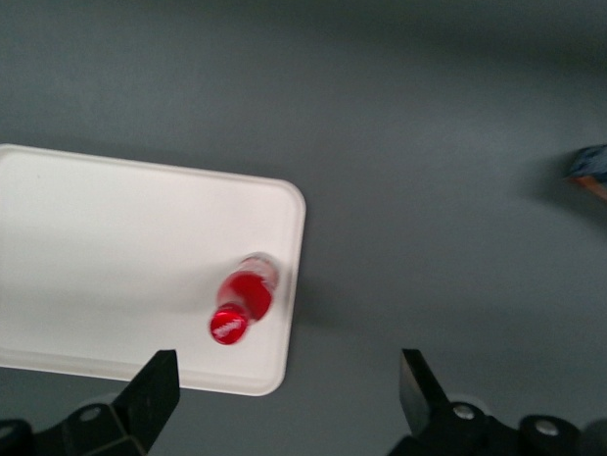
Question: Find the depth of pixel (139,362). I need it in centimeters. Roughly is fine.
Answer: 46 cm

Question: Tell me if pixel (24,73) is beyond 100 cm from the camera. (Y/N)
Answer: N

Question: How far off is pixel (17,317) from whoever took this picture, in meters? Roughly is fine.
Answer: 0.46 m

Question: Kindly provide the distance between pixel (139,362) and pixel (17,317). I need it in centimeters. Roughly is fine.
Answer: 15 cm

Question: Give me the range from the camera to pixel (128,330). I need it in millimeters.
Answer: 460 mm

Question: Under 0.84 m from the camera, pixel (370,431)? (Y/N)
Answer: Y

